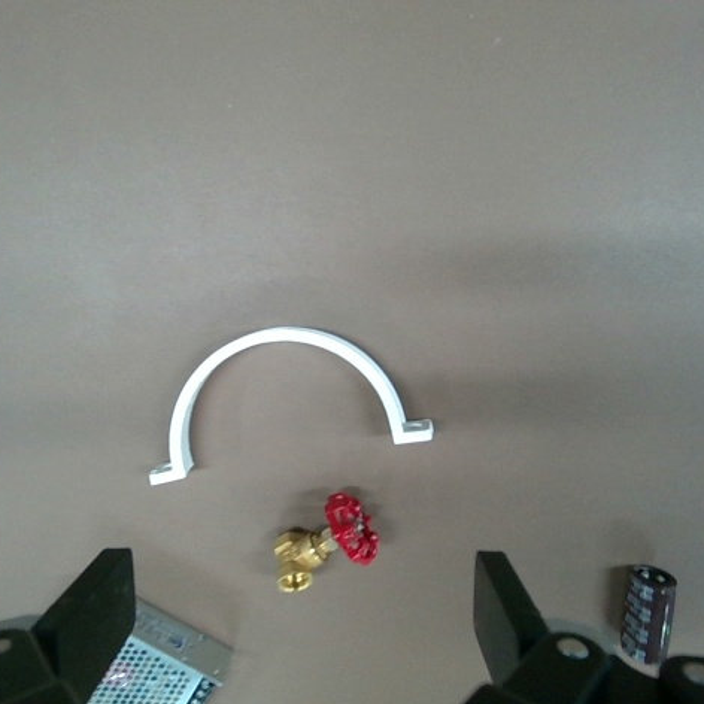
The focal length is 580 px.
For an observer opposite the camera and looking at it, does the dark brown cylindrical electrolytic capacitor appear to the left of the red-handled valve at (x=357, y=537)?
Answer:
Yes.
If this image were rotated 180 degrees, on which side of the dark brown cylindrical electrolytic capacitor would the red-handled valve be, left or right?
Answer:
Right.
